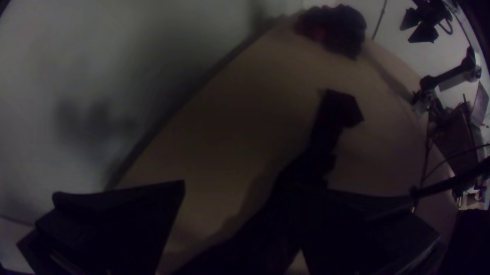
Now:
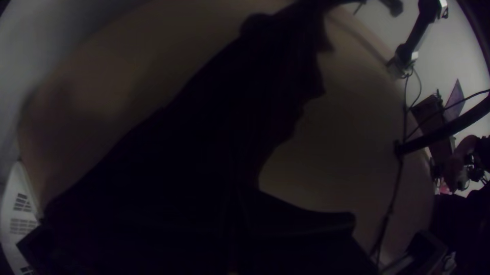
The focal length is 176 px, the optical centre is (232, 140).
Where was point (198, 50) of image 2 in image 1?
[260, 153]
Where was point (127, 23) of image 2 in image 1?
[191, 119]
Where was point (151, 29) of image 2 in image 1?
[217, 130]
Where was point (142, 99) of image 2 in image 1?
[229, 198]
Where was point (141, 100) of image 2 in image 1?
[228, 199]
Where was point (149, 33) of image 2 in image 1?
[216, 135]
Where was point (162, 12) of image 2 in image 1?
[218, 107]
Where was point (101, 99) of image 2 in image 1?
[197, 197]
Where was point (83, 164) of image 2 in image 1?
[193, 241]
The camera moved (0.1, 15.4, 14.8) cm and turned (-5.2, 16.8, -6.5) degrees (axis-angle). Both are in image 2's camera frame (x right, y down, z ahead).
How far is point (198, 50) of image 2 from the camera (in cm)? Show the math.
Match in image 1: (260, 153)
Lens distortion: too large to triangulate
Depth ~ 28.0 cm
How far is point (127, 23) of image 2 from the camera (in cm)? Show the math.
Match in image 1: (191, 119)
Lens distortion: too large to triangulate
Depth ~ 29.1 cm
